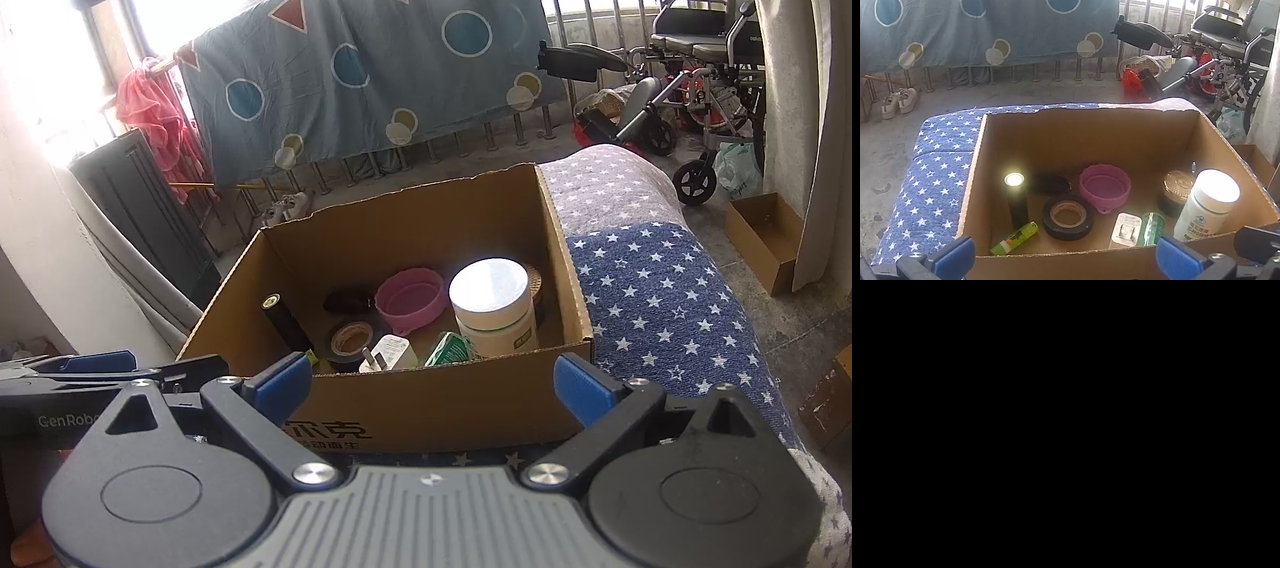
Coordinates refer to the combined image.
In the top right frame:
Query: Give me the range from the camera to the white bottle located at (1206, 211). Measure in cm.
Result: Roughly 27.1 cm.
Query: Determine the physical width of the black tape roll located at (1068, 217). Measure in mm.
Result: Roughly 66 mm.
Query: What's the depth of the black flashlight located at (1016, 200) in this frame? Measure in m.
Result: Roughly 0.322 m.
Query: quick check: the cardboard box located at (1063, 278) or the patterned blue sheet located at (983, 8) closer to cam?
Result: The cardboard box.
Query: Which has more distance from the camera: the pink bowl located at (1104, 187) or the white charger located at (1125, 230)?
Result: The pink bowl.
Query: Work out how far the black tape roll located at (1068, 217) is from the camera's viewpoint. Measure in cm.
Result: Roughly 37.1 cm.
